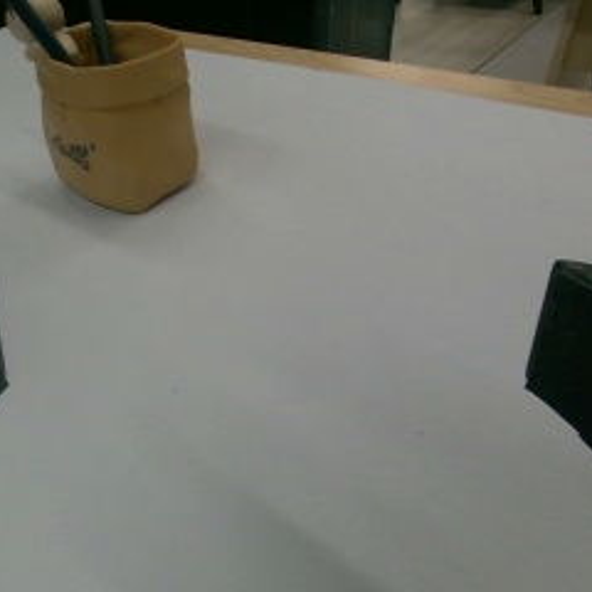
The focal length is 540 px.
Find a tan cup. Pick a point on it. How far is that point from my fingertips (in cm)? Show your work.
Where the fingertips would meet: pixel (277, 326), depth ≈ 11.2 cm
Tan cup: pixel (119, 117), depth ≈ 24.9 cm
Ahead = object depth - fingertip depth = 24.9 - 11.2 = 13.7 cm
Right of the fingertips ≈ -6.3 cm
Down from the fingertips ≈ -9.0 cm
Distance = √(ahead² + right² + down²) = √(13.7² + (-6.3)² + (-9.0)²) = 17.6 cm
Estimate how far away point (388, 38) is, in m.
2.069
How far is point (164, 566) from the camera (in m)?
0.146
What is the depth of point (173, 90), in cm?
25.8
